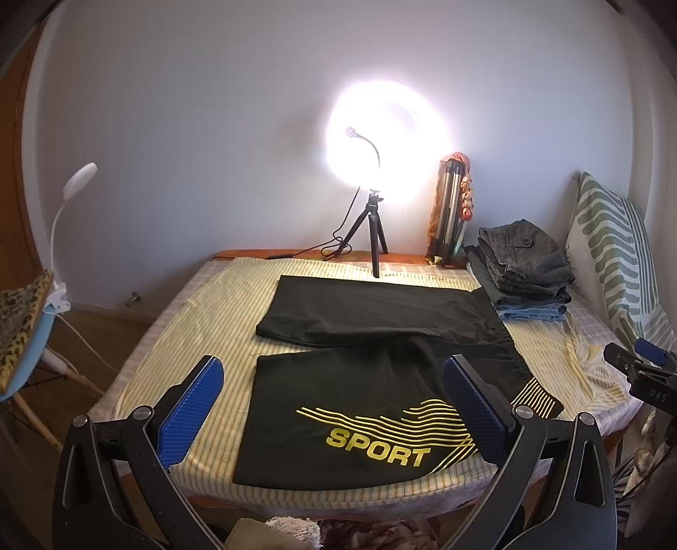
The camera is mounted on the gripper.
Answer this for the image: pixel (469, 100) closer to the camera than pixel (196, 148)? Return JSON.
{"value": true}
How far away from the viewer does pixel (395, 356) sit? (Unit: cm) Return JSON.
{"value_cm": 36.8}
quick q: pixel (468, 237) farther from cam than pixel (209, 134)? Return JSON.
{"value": true}
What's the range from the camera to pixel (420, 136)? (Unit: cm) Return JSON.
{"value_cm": 52.6}
